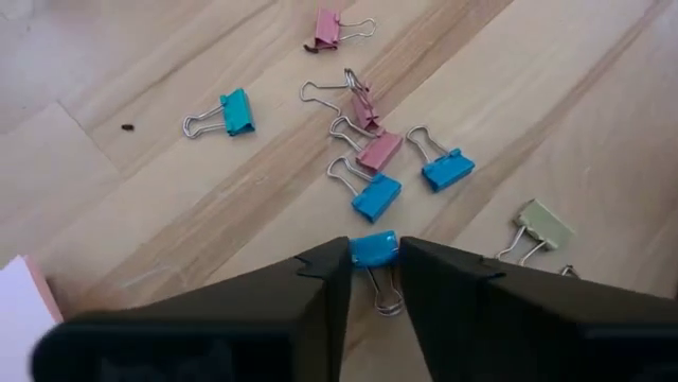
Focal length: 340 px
The real-world distance between the surface at (x=568, y=150) and the surface at (x=428, y=307) is approximately 0.084 m.
The distance from the camera to the surface at (x=481, y=120) is 0.124 m.
Measured from the camera, the surface at (x=568, y=150) is 0.121 m away.
In this image, the depth of the surface at (x=428, y=307) is roughly 0.081 m.
The surface at (x=425, y=76) lies at roughly 0.130 m from the camera.
The camera is separated from the surface at (x=163, y=94) by 0.128 m.
The direct distance between the surface at (x=163, y=94) and the surface at (x=481, y=120) works out to 0.119 m.
